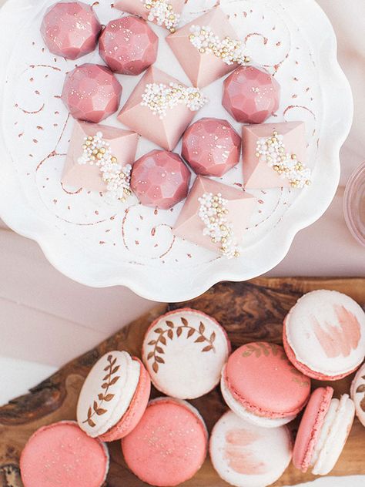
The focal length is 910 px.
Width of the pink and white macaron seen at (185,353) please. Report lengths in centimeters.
approx. 4.5 cm

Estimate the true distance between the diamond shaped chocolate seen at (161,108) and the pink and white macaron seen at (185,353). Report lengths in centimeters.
approx. 13.5 cm

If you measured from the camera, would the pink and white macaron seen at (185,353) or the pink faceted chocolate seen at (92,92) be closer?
the pink faceted chocolate

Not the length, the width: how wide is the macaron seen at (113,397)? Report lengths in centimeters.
approx. 4.5 cm

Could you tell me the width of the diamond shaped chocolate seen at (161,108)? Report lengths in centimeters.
approx. 3.7 cm

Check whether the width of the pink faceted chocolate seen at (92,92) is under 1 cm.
no

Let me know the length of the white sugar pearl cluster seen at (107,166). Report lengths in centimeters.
approx. 3.3 cm

